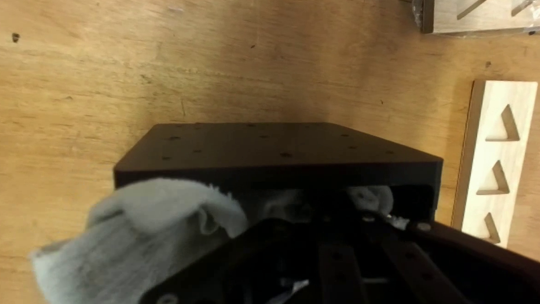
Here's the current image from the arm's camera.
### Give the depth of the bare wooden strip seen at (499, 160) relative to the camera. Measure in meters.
about 0.299 meters

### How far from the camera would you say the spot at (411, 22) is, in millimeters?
about 269 millimeters

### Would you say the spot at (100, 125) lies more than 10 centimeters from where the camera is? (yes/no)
yes

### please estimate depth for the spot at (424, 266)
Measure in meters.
about 0.093 meters

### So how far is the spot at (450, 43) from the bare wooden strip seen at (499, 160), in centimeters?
about 11.2 centimeters

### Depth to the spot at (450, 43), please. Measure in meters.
about 0.280 meters

